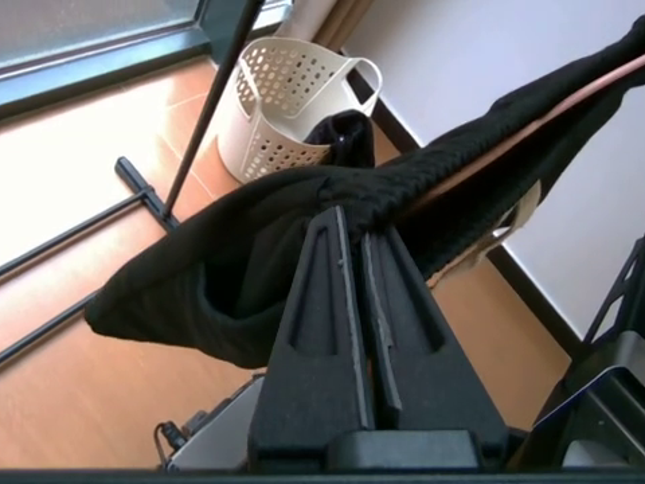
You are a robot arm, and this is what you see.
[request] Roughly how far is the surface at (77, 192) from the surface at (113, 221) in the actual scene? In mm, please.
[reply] Around 114 mm
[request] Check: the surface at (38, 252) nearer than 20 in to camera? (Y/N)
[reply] N
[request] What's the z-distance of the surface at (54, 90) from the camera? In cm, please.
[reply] Around 114.5 cm
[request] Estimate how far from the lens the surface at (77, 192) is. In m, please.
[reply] Around 1.097 m
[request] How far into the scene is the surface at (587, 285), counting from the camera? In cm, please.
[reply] Around 156.3 cm
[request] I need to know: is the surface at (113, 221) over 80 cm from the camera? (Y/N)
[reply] Y
